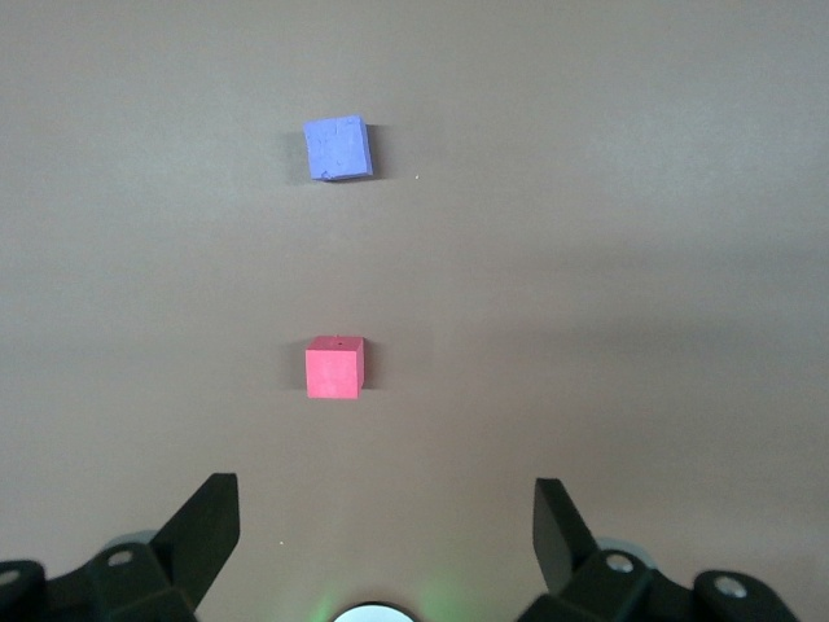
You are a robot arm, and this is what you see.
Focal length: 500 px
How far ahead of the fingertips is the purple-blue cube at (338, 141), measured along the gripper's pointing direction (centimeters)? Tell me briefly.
38.4cm in the pointing direction.
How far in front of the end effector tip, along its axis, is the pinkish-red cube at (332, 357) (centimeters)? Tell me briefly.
41.3cm from the fingertips.
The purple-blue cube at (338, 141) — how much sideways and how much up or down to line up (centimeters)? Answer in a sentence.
It needs 7.5cm left and 21.4cm up.
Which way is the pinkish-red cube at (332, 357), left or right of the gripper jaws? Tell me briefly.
The pinkish-red cube at (332, 357)? left.
